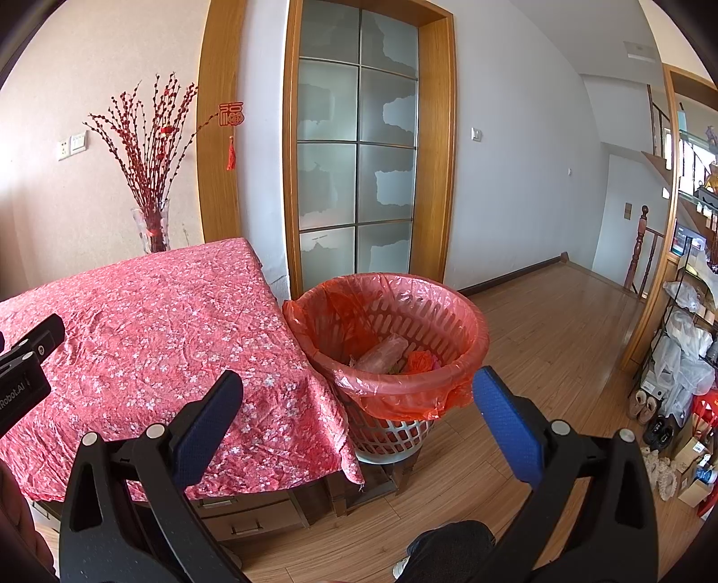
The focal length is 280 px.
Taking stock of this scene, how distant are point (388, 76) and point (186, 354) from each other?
1831mm

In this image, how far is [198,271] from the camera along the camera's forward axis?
0.50 metres

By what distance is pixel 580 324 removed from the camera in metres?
1.71

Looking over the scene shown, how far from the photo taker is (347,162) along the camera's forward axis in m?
1.50

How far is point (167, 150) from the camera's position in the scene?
551 mm

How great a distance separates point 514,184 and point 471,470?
6.819 ft

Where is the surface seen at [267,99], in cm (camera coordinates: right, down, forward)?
(-37.6, -80.0, 90.2)

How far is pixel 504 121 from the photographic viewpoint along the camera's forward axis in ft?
5.21

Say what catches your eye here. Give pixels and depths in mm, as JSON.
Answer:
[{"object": "translucent orange-red bag", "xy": [391, 332], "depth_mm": 552}, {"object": "crumpled orange scrap", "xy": [420, 361], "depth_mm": 501}]

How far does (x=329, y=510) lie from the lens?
0.71m

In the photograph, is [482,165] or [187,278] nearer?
[187,278]

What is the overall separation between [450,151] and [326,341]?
58.20 inches

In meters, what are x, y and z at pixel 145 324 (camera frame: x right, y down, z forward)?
(-0.315, 0.049, 0.319)

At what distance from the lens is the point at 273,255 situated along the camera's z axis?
47.99 inches

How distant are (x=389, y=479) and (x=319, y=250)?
129.0cm

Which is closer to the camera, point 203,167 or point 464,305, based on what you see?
point 464,305

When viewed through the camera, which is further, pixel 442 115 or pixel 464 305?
pixel 442 115

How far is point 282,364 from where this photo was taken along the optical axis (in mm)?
277
